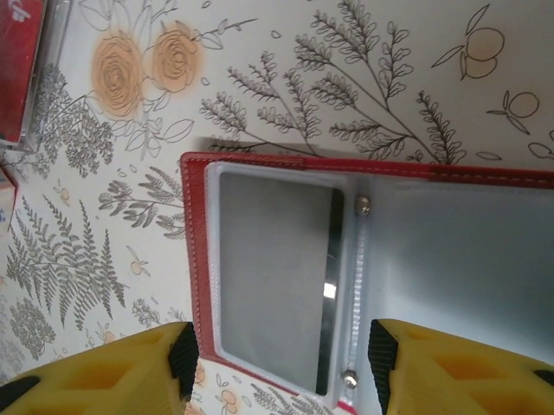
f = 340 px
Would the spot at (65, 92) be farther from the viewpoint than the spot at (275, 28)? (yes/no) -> Yes
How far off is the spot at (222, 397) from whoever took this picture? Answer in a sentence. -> The z-distance from the camera to the spot at (222, 397) is 0.179 m.
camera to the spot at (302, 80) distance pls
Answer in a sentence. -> The depth at the spot at (302, 80) is 0.123 m.
